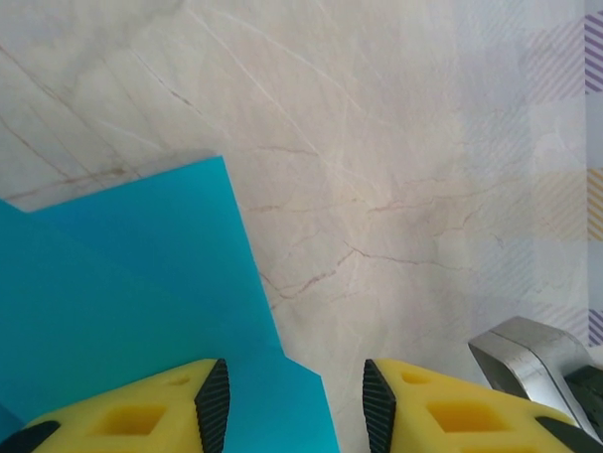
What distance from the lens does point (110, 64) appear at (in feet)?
0.26

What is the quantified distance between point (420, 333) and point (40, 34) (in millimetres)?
165

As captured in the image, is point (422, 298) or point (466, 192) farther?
point (466, 192)

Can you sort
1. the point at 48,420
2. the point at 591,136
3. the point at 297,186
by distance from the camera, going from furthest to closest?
the point at 591,136
the point at 297,186
the point at 48,420

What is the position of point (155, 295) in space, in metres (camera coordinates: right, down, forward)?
(-0.032, 0.015, 0.086)

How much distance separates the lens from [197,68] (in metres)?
0.09

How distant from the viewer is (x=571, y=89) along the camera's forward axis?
0.36 metres

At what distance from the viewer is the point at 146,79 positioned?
0.09 metres

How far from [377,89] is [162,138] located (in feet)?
0.30

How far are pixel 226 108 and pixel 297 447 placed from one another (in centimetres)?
9.9

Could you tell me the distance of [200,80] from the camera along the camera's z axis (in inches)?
3.73

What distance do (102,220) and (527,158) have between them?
28.2cm

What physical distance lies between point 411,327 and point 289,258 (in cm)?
7.9

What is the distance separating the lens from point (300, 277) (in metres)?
0.12

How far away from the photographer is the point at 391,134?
15.4 centimetres

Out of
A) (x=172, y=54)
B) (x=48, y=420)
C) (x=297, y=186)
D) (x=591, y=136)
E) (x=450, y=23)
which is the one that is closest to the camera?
(x=48, y=420)

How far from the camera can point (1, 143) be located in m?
0.07

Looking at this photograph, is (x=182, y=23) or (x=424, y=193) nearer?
(x=182, y=23)

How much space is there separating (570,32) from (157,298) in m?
0.43

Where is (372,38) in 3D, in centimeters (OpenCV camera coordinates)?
(2.6, -6.9, 14.5)

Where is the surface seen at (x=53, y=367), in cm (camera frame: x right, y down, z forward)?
(-4.7, 2.7, 7.1)

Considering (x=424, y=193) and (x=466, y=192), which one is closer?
(x=424, y=193)

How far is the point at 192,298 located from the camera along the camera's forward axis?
0.301ft
